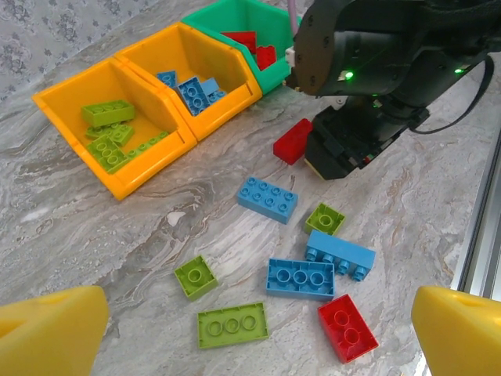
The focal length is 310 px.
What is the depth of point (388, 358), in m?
0.27
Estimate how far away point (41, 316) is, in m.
0.07
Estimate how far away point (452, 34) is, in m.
0.19
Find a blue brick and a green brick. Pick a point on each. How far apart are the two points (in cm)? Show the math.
Blue brick: at (298, 280), depth ~ 30.2 cm
Green brick: at (233, 325), depth ~ 28.7 cm
Offset across the image ~ 7.4 cm
Depth offset = 30.2 - 28.7 = 1.5 cm
Straight-line distance = sqrt(offset across the image**2 + depth offset**2) = sqrt(7.4**2 + 1.5**2) = 7.6 cm
